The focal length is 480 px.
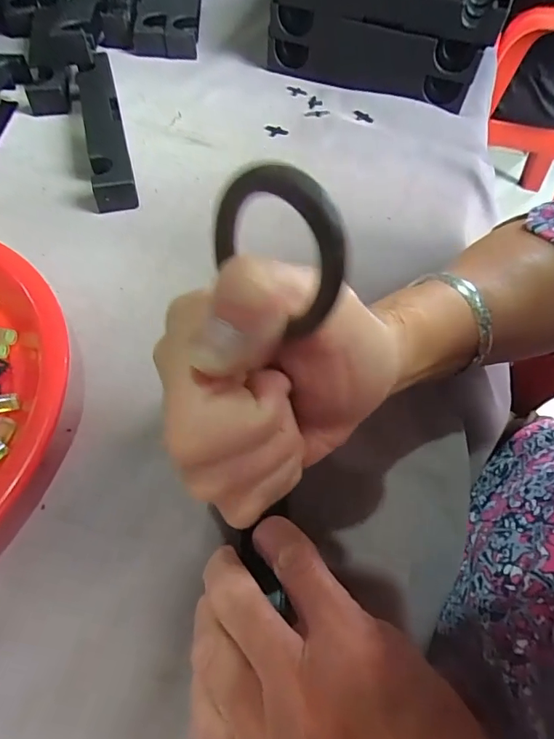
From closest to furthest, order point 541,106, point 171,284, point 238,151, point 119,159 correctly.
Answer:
1. point 171,284
2. point 119,159
3. point 238,151
4. point 541,106

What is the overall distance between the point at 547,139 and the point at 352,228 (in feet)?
2.34

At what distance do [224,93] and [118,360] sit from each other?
0.31 m

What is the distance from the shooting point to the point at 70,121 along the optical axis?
0.41m

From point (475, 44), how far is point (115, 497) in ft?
1.52

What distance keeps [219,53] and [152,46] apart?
0.07 metres

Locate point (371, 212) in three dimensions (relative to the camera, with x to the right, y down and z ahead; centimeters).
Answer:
(7.5, -12.5, 37.9)

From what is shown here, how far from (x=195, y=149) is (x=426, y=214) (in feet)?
0.66

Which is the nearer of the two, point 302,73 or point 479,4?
point 479,4

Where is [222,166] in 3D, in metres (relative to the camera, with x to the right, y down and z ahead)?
(-0.045, -0.169, 0.397)

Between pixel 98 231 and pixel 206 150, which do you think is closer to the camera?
pixel 98 231

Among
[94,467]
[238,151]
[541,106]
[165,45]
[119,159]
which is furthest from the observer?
[541,106]

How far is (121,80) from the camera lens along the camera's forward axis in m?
0.45

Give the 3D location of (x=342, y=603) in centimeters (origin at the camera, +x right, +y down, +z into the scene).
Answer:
(2.4, 8.7, 17.7)

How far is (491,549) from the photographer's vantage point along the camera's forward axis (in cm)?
28.0

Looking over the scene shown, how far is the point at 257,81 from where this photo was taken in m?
0.47

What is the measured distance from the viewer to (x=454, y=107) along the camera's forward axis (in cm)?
45.4

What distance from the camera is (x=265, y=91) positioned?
0.46 meters

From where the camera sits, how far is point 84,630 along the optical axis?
21.3 cm

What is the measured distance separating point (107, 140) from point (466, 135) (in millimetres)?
315

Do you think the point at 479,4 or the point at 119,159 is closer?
the point at 119,159

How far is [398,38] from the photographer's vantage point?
0.43 m

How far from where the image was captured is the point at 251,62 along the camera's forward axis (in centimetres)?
48.2
